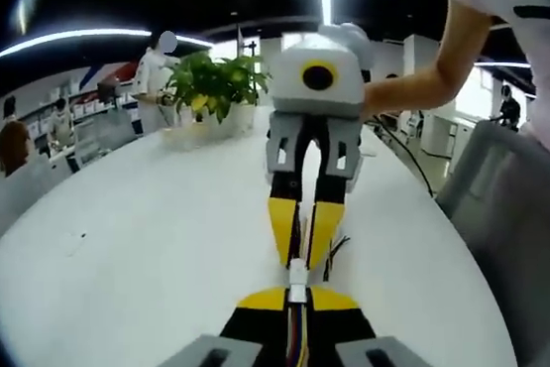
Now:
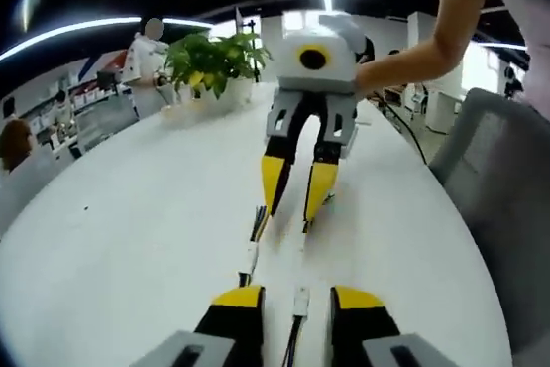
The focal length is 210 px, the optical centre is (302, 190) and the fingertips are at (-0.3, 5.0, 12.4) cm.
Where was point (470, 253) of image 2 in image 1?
[475, 280]
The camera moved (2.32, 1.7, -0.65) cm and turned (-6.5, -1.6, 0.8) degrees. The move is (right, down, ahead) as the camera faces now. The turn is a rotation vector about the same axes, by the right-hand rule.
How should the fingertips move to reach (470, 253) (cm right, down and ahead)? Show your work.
In image 1: (475, 280)
Lens distortion: too large to triangulate
Depth by eye: about 16.3 cm
Right of the camera: about 18.0 cm
Down from the camera: about 6.8 cm
Offset = (right, down, depth) - fingertips = (18.0, 6.8, 16.3) - (-0.3, 5.0, 12.4) = (18.3, 1.8, 3.9) cm
Between the fingers? no
